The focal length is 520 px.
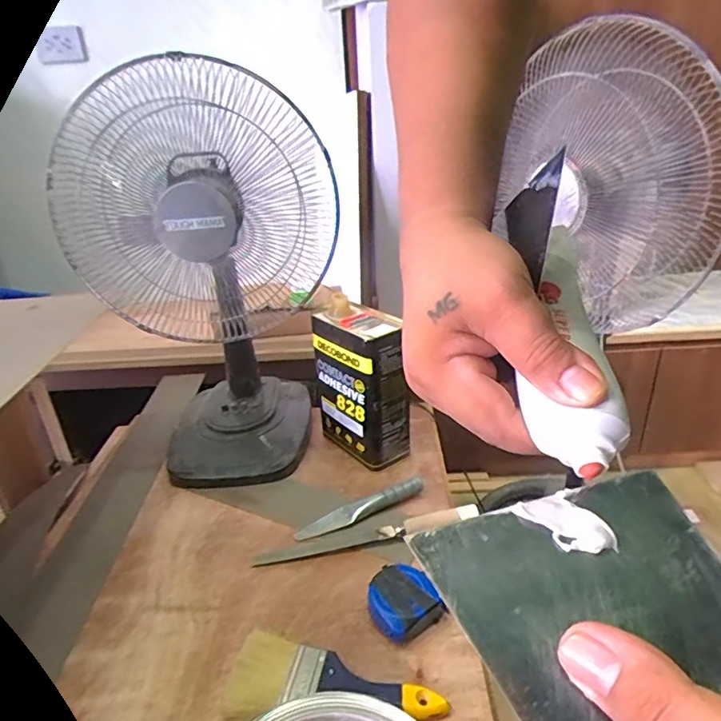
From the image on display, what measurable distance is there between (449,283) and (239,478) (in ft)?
2.264

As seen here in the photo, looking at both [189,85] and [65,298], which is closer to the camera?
[189,85]

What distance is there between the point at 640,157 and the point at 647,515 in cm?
70.6

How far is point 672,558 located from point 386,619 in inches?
18.27

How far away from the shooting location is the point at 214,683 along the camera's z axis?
1.843 feet

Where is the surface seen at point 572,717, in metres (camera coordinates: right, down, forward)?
(0.062, 0.104, 0.151)

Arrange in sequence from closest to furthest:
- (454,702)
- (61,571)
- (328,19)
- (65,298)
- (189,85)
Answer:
1. (454,702)
2. (189,85)
3. (61,571)
4. (65,298)
5. (328,19)

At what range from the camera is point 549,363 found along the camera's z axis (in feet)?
0.748

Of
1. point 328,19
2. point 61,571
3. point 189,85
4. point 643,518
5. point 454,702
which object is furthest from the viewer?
point 328,19

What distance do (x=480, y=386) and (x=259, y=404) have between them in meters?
0.773

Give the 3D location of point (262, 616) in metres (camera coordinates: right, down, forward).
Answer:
(-0.119, 0.312, 0.634)

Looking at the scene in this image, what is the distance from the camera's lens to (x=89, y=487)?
87.0 centimetres

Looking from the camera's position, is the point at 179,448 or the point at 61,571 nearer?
the point at 61,571

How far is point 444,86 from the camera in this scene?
0.292 m

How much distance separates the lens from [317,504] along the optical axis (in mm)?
798

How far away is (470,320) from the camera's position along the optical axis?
0.789ft

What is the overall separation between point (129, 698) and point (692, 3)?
1.657 metres

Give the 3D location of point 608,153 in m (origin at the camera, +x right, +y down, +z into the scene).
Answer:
(0.348, -0.290, 0.730)

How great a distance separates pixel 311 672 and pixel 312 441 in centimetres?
44.0

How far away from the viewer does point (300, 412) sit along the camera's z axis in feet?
3.316

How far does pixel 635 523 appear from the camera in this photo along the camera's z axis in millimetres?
201

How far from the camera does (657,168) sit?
752mm

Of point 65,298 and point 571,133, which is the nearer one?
point 571,133
